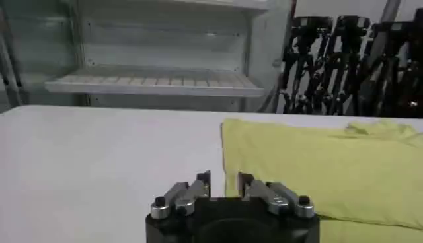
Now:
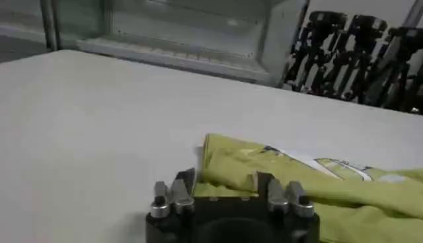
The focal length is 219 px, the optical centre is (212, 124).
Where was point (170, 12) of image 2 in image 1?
[145, 37]
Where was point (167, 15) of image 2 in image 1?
[143, 40]
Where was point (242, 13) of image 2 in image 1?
[222, 29]
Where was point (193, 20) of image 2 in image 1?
[172, 42]
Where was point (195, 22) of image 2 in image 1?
[173, 44]
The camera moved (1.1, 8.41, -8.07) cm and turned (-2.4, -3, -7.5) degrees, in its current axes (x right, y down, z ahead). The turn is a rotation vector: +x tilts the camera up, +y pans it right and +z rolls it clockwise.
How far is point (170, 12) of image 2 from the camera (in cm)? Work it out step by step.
Same point in image 1: (145, 37)
Lens distortion: small
Corrected for the turn = (145, 37) rotated by (2.4, 3, 7.5) degrees = (169, 20)
Parallax in y = 20 − 12 = 8 px, too small to triangulate
Depth by eye ≈ 124.0 cm
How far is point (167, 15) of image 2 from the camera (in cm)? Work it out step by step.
Same point in image 1: (143, 40)
Lens distortion: small
Corrected for the turn = (143, 40) rotated by (2.4, 3, 7.5) degrees = (166, 23)
Parallax in y = 23 − 15 = 8 px, too small to triangulate
Depth by eye ≈ 124.6 cm
